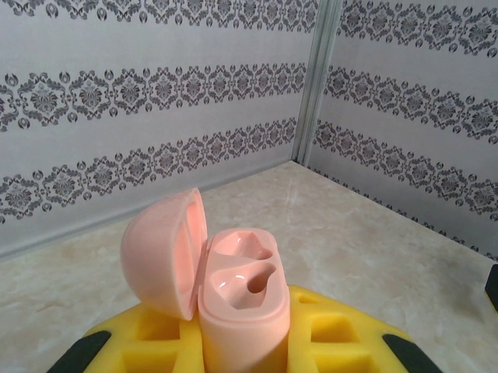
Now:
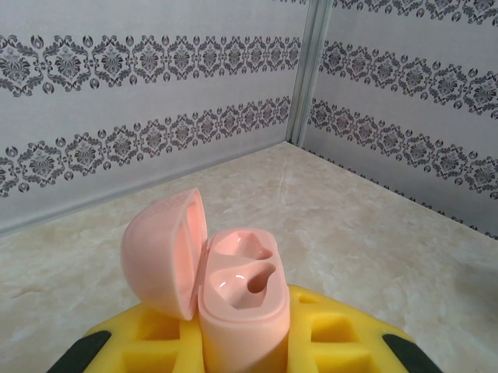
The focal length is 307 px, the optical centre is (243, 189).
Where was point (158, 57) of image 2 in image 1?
[172, 86]
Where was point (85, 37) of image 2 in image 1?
[106, 71]
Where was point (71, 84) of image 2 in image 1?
[93, 113]
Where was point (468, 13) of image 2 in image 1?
[463, 45]
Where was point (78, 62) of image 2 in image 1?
[100, 93]
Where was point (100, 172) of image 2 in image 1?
[116, 192]
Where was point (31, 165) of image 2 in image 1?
[54, 187]
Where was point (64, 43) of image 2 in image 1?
[88, 77]
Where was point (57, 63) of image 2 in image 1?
[81, 95]
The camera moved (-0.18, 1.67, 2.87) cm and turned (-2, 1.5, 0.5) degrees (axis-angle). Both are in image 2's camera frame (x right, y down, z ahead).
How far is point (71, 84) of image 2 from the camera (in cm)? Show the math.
In image 1: (93, 113)
Lens distortion: small
Without the rotation = (93, 113) rotated by (2, -1.5, -0.5) degrees = (81, 102)
Shift in y = 102 − 84 = 18 px
Pixels from centre = 102 − 189 = -87 px
Depth = (focal length × move down − pixels from centre × move ahead) / shift = (307 × 1.67 − (-87) × 2.87) / 18 = (512.69 − (-249.69)) / 18 = 762.38 / 18 = 42.4 cm
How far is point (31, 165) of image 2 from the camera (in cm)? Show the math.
In image 1: (54, 187)
Lens distortion: small
Without the rotation = (54, 187) rotated by (2, -1.5, -0.5) degrees = (43, 178)
Shift in y = 178 − 165 = 13 px
Pixels from centre = 178 − 189 = -11 px
Depth = (focal length × move down − pixels from centre × move ahead) / shift = (307 × 1.67 − (-11) × 2.87) / 13 = (512.69 − (-31.57)) / 13 = 544.26 / 13 = 41.9 cm
